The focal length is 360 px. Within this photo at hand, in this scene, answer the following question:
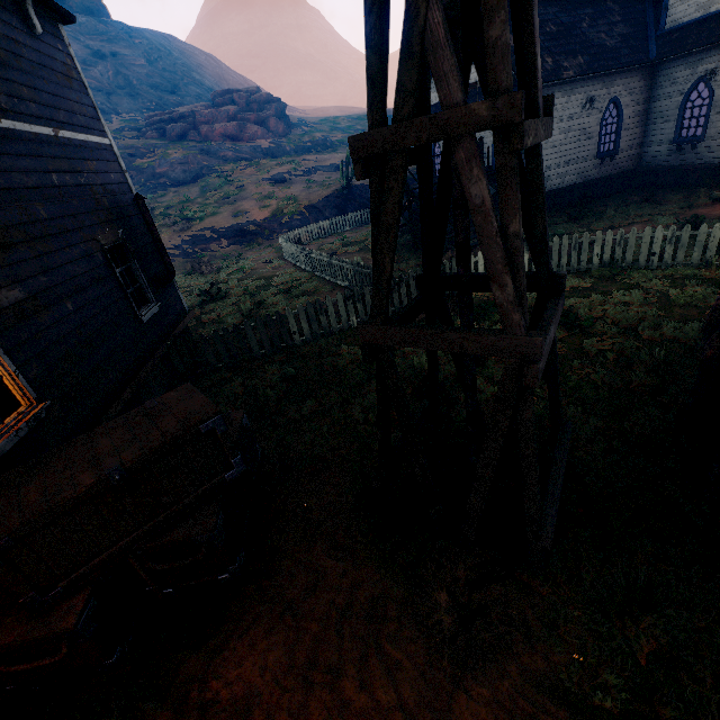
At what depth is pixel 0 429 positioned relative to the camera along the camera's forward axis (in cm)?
397

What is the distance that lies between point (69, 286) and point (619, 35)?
21703 mm

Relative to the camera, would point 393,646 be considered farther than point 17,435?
No

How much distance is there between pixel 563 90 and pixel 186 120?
42.0 metres

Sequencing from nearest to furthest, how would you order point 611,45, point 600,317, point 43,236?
1. point 43,236
2. point 600,317
3. point 611,45

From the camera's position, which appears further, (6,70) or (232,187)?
(232,187)

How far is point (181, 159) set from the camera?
36.7 m

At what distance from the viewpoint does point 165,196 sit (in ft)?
110

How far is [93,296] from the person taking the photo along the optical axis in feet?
19.8

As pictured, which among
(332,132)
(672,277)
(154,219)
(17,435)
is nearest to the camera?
(17,435)

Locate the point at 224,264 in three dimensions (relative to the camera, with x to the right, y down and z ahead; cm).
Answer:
(-761, -533, 2020)

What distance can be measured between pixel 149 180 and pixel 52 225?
122 feet

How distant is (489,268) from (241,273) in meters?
16.9

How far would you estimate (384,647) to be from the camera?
301 cm

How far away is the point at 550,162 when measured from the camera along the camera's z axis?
15523 millimetres

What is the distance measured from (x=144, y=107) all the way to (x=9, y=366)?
64.0m

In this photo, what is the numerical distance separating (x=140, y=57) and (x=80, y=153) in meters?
72.7

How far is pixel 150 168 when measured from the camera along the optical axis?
36.3 meters

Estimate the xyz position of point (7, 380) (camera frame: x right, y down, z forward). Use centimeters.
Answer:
(-413, 24, 421)

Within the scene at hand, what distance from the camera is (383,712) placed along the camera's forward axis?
2652mm

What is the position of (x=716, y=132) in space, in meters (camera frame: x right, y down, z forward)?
(13.82, -8.84, 13.98)

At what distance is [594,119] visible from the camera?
15.3m

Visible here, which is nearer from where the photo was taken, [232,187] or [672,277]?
[672,277]
